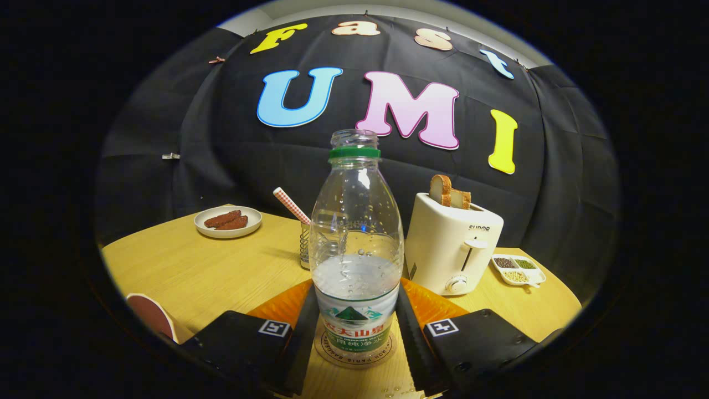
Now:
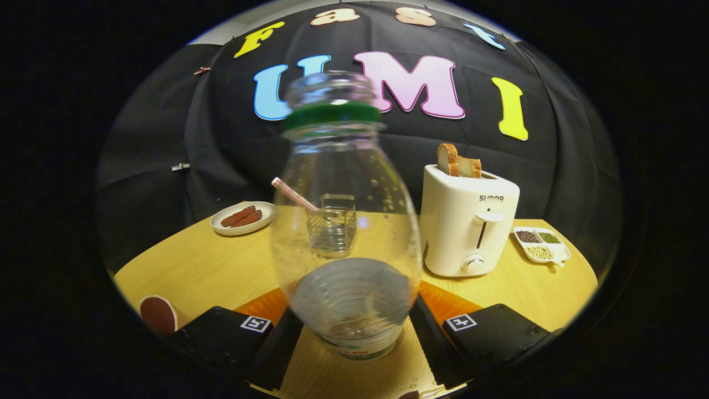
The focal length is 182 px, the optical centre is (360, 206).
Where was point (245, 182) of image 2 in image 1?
[232, 184]
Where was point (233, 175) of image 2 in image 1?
[221, 175]
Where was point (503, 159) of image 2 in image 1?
[487, 191]
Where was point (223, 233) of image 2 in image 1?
[206, 233]
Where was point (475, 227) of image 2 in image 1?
[462, 252]
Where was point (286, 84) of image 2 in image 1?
[294, 91]
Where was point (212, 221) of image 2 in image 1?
[196, 219]
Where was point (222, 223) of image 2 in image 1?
[206, 223]
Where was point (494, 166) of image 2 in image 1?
[479, 197]
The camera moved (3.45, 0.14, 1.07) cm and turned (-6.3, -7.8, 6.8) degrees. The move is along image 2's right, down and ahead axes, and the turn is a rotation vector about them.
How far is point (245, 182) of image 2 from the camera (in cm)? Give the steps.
Same point in image 1: (232, 184)
Lens distortion: too large to triangulate
Estimated depth ≈ 67.5 cm
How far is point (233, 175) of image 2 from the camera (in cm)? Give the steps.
Same point in image 1: (221, 175)
Lens distortion: too large to triangulate
Estimated depth ≈ 66.5 cm
